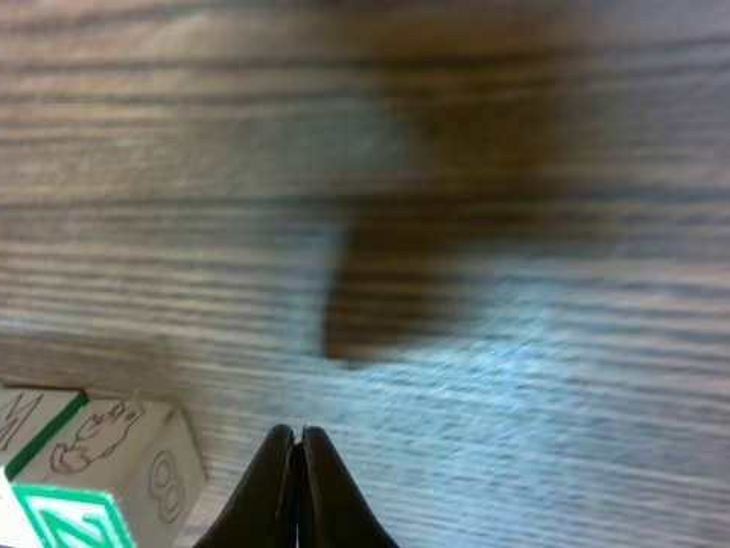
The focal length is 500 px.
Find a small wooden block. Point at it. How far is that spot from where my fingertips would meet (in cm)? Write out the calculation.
Where the fingertips would meet: at (294, 453), depth ≈ 9.5 cm
Small wooden block: at (108, 487), depth ≈ 10.5 cm
Forward = object depth − fingertip depth = 10.5 − 9.5 = 1.0 cm
Right of the fingertips ≈ -4.0 cm
Down from the fingertips ≈ 1.2 cm
Distance = √(forward² + right² + down²) = √(1.0² + (-4.0)² + 1.2²) = 4.3 cm
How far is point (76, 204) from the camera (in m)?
0.111
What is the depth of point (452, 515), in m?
0.118
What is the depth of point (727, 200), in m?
0.075
